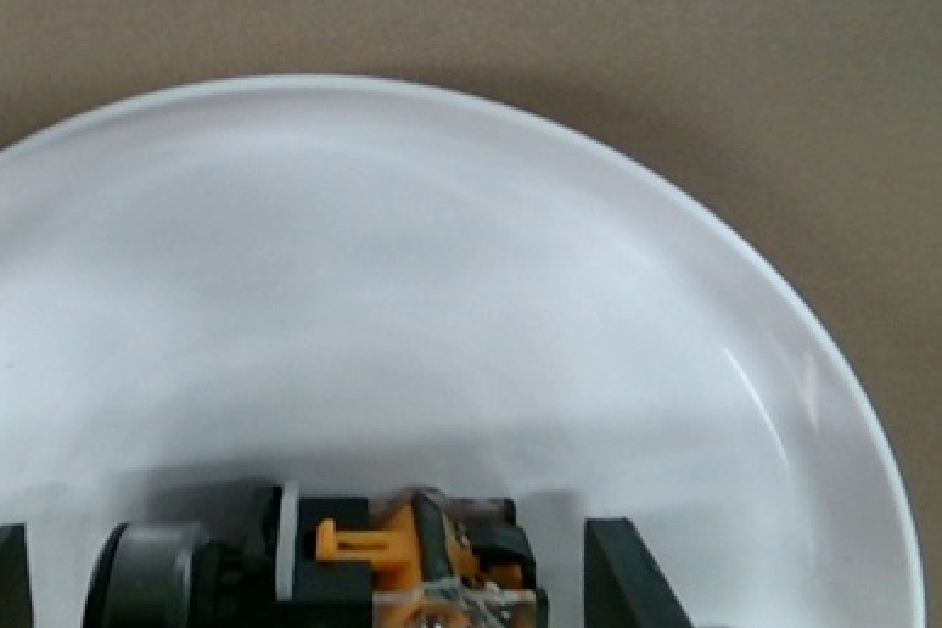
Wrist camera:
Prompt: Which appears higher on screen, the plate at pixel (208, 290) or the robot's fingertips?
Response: the plate at pixel (208, 290)

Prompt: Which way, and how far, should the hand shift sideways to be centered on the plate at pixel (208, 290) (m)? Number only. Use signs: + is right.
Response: -0.015

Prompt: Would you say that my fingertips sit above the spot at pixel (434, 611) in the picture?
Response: yes

